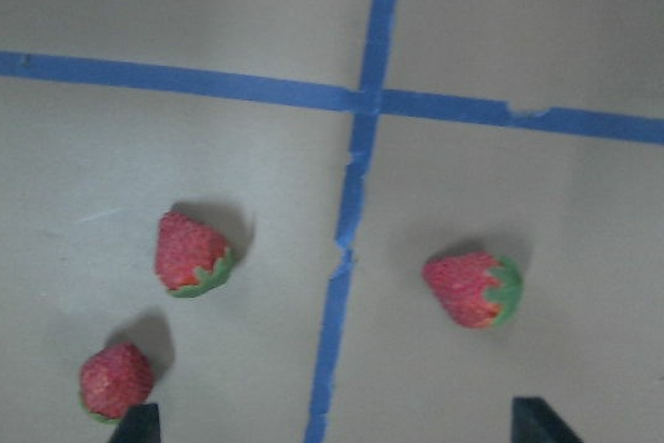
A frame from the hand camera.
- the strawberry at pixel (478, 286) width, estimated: 0.033 metres
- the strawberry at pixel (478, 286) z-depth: 0.220 metres
